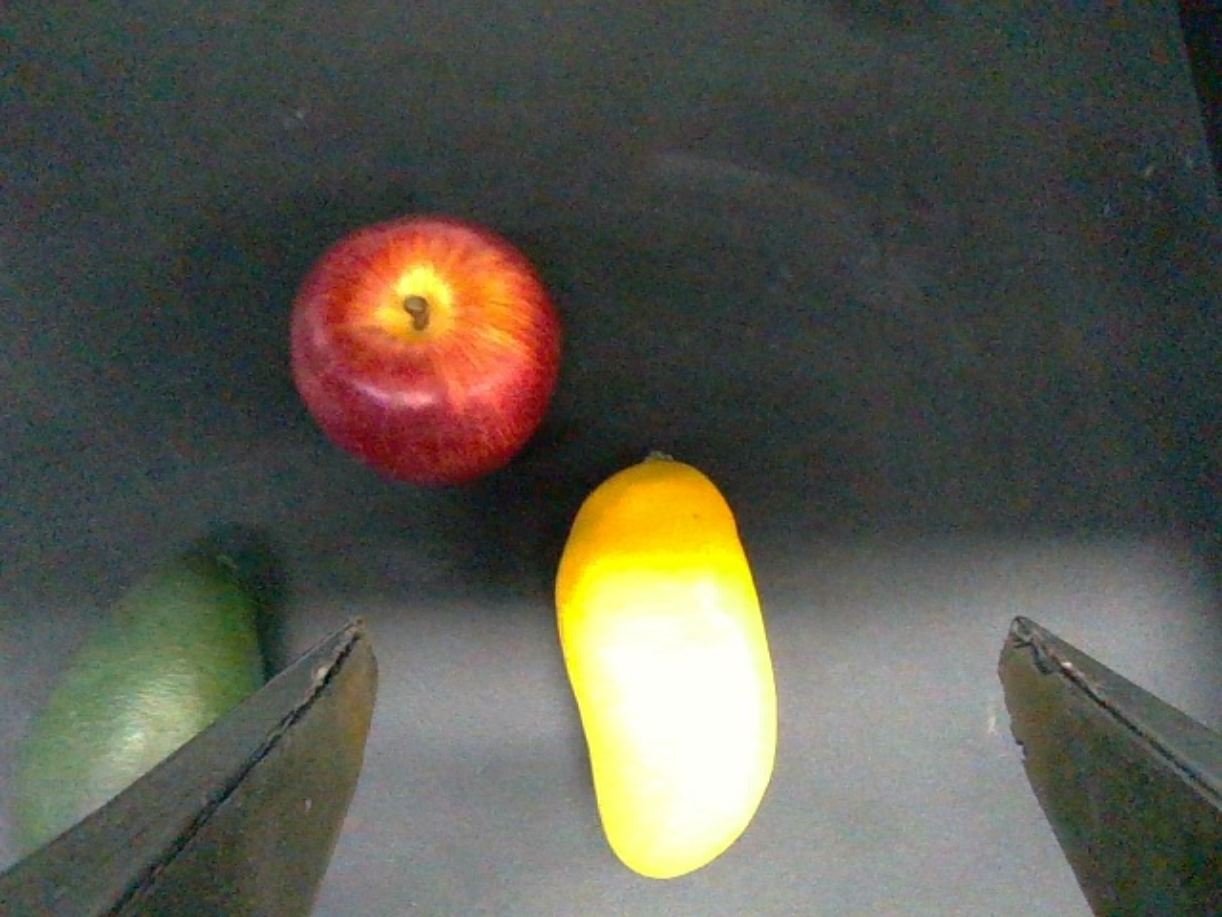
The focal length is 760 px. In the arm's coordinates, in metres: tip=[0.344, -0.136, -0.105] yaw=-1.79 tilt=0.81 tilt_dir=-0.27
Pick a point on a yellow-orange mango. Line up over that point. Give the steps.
Yellow-orange mango: pixel (671, 671)
Spot straight below the gripper: (616, 664)
Offset right in the image: about 0.015 m
Offset up in the image: about -0.002 m
Image right, in the arm's axes = (cos(yaw), sin(yaw)) = (cos(-1.79), sin(-1.79)) = (-0.217, -0.976)
Image up, in the arm's axes = (-sin(yaw), cos(yaw)) = (0.976, -0.217)
Move = offset right * image right + offset up * image up = 0.015 * (-0.217, -0.976) + (-0.002) * (0.976, -0.217) = (-0.005, -0.014) m
New position = tip + move = (0.344, -0.136) + (-0.005, -0.014) = (0.339, -0.150) m
Length of the move = sqrt((-0.005)^2 + (-0.014)^2) = 0.015 m
Lined up to begin with (within 0.02 m)? 0.015 < 0.02, so yes
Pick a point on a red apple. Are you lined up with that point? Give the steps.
Red apple: pixel (422, 346)
Spot straight below the gripper: (616, 664)
Offset right in the image: about -0.056 m
Offset up in the image: about 0.086 m
Image right, in the arm's axes = (cos(yaw), sin(yaw)) = (cos(-1.79), sin(-1.79)) = (-0.217, -0.976)
Image up, in the arm's axes = (-sin(yaw), cos(yaw)) = (0.976, -0.217)
Move = offset right * image right + offset up * image up = -0.056 * (-0.217, -0.976) + 0.086 * (0.976, -0.217) = (0.096, 0.036) m
New position = tip + move = (0.344, -0.136) + (0.096, 0.036) = (0.440, -0.100) m
Length of the move = sqrt(0.096^2 + 0.036^2) = 0.103 m
Lined up (within 0.02 m)? 0.103 >= 0.02, so no
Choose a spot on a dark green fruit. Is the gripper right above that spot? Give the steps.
Dark green fruit: pixel (136, 688)
Spot straight below the gripper: (616, 664)
Offset right in the image: about -0.124 m
Offset up in the image: about -0.008 m
Image right, in the arm's axes = (cos(yaw), sin(yaw)) = (cos(-1.79), sin(-1.79)) = (-0.217, -0.976)
Image up, in the arm's axes = (-sin(yaw), cos(yaw)) = (0.976, -0.217)
Move = offset right * image right + offset up * image up = -0.124 * (-0.217, -0.976) + (-0.008) * (0.976, -0.217) = (0.019, 0.123) m
New position = tip + move = (0.344, -0.136) + (0.019, 0.123) = (0.363, -0.013) m
Length of the move = sqrt(0.019^2 + 0.123^2) = 0.124 m
Lined up (within 0.02 m)? 0.124 >= 0.02, so no
